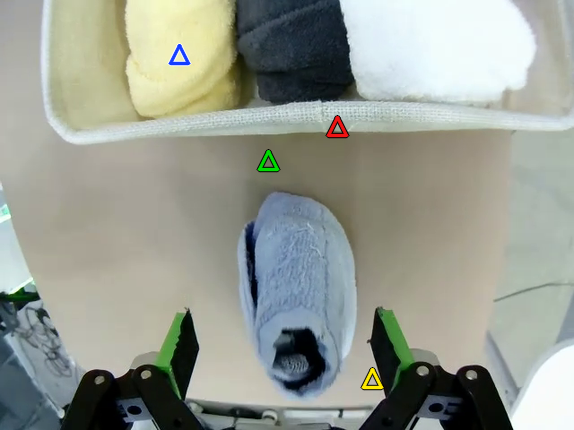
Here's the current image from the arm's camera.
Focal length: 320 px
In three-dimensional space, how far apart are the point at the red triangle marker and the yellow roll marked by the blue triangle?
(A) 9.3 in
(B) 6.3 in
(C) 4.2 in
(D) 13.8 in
(C)
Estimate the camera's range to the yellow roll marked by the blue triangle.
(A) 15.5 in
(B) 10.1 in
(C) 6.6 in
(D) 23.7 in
(C)
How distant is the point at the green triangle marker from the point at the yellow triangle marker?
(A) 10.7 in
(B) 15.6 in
(A)
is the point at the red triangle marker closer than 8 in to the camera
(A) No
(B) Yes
(B)
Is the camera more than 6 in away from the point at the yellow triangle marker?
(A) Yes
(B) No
(A)
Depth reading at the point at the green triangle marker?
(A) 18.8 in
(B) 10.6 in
(B)
